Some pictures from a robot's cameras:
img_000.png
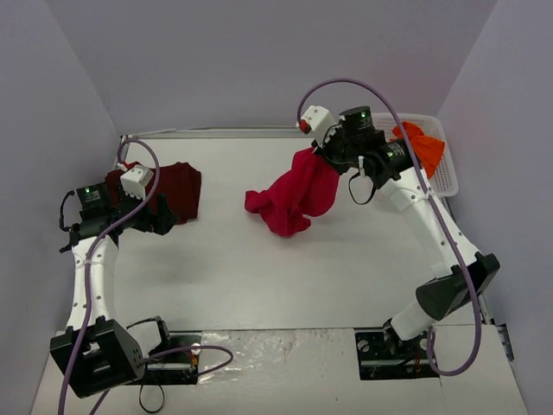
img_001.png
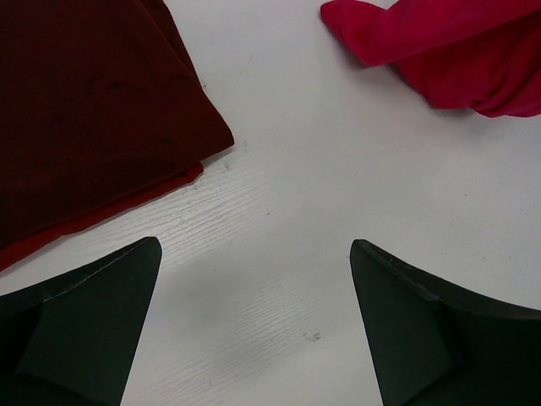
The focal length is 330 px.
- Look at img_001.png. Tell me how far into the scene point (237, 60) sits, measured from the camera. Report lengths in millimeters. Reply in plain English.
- I'd say 342 millimetres.
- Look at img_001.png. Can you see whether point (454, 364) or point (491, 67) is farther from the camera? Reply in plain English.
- Point (491, 67) is the more distant one.
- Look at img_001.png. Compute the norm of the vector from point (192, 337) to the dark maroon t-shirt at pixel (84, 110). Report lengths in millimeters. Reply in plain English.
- roughly 218 millimetres
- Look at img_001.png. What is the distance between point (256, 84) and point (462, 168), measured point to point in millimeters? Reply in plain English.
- That's roughly 253 millimetres.
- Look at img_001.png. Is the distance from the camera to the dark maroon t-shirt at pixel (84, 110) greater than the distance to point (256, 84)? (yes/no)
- no
